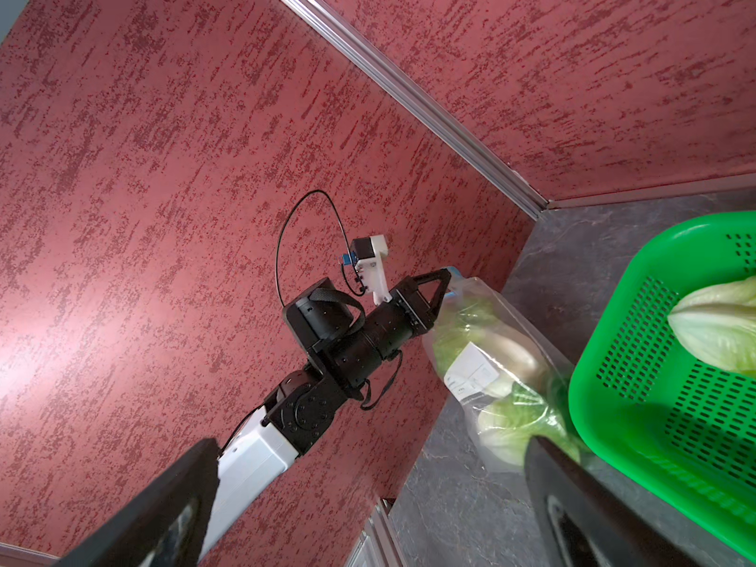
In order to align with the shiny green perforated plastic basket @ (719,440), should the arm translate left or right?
right
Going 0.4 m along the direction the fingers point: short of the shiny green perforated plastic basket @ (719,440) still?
nope
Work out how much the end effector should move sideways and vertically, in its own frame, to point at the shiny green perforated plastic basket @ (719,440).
0.354 m right, 0.191 m down
